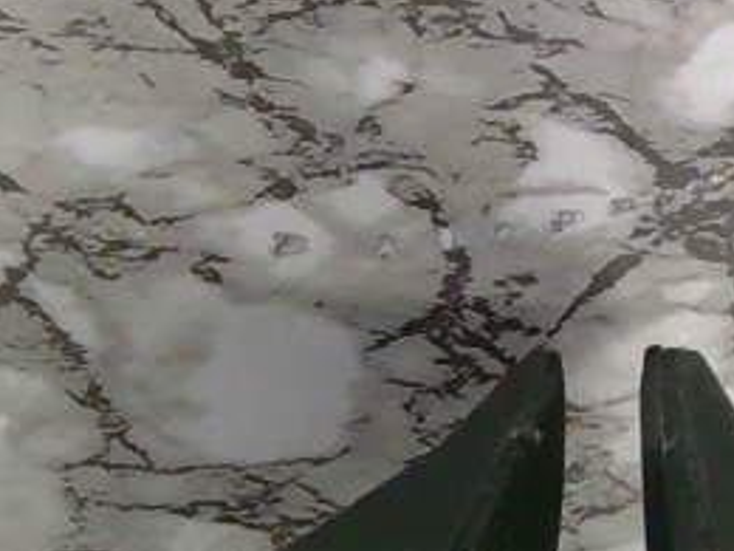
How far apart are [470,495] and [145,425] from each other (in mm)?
68

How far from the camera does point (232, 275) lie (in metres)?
0.153

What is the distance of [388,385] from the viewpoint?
6.26 inches

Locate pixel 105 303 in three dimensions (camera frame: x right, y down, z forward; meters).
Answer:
(-0.029, 0.003, 0.152)

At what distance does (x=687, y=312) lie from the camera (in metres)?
0.161

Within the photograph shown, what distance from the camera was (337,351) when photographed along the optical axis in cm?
15.7

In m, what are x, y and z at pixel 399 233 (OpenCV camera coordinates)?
(0.004, -0.005, 0.153)

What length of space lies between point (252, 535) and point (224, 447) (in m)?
0.013

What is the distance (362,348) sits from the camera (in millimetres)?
157

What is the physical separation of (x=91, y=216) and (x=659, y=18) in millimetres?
71

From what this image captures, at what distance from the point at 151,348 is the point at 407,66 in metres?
0.045

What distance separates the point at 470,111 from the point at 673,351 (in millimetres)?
38

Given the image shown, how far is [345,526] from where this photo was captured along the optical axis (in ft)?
0.310

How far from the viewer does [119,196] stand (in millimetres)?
149

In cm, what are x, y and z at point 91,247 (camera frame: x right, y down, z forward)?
(-3.0, -0.3, 15.0)

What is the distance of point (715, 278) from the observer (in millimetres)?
160

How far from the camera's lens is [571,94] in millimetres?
151

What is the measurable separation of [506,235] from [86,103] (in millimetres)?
51
